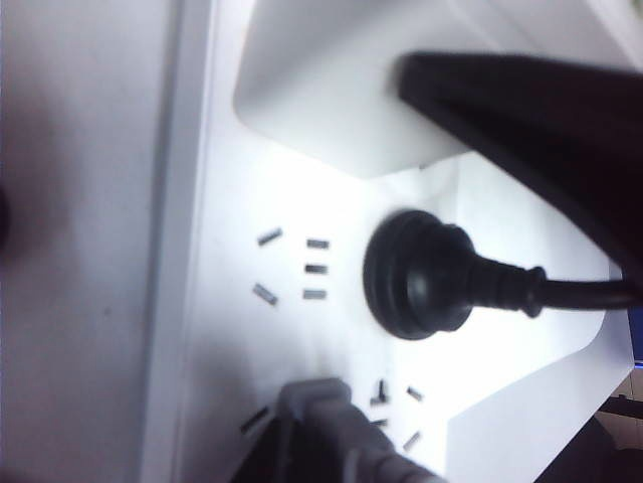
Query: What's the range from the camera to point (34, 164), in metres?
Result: Somewhere near 0.10 metres.
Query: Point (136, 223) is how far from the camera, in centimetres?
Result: Roughly 11 centimetres.
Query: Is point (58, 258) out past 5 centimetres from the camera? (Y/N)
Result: Y
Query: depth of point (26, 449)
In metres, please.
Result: It's roughly 0.09 metres from the lens.
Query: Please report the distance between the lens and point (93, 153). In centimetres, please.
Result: Its depth is about 10 centimetres.
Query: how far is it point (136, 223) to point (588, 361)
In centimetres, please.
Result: I get 39 centimetres.
